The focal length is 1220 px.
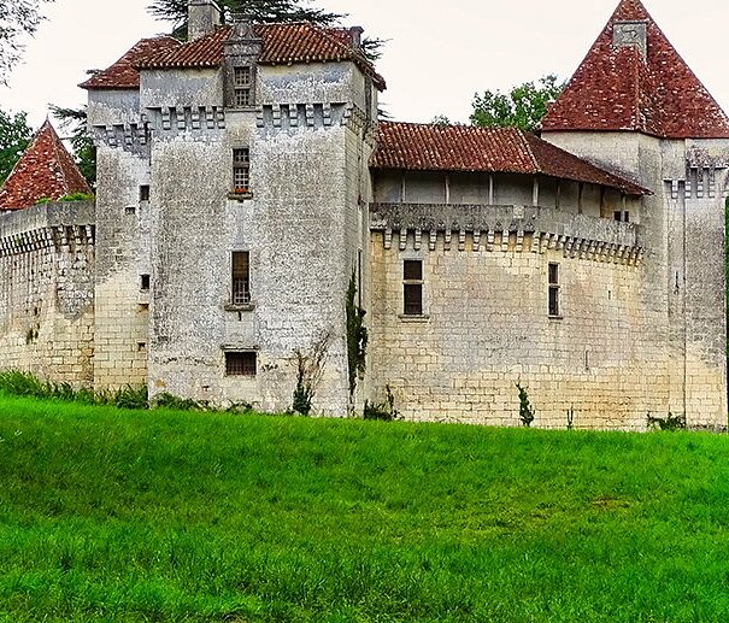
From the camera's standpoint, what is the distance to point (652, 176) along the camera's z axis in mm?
41114

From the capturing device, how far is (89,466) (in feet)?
64.3

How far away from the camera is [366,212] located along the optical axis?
36.8 metres

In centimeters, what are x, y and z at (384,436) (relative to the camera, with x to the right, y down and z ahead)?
(40, 248, 2446)

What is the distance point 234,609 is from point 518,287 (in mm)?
27317

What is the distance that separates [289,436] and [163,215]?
13.4 metres

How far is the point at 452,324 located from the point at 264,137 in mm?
8101

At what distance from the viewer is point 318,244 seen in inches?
1351

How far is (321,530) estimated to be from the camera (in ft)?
54.0

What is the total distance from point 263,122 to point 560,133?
11.6 metres

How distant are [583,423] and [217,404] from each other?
11709 mm

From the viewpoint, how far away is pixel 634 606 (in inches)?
491

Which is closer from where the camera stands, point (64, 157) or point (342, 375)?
point (342, 375)

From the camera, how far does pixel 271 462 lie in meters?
21.6

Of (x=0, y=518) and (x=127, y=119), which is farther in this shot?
(x=127, y=119)

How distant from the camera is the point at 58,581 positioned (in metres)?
11.6

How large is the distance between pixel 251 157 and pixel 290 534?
67.5ft

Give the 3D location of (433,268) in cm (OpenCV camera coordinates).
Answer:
(209, -134, 3752)

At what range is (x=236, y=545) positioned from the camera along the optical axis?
14433 mm

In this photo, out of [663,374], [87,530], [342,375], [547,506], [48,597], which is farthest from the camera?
[663,374]

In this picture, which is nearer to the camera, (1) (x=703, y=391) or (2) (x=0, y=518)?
(2) (x=0, y=518)

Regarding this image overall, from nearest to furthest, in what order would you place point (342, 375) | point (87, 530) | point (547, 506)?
point (87, 530)
point (547, 506)
point (342, 375)

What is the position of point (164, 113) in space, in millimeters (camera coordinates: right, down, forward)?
(-5825, -5755, 35259)
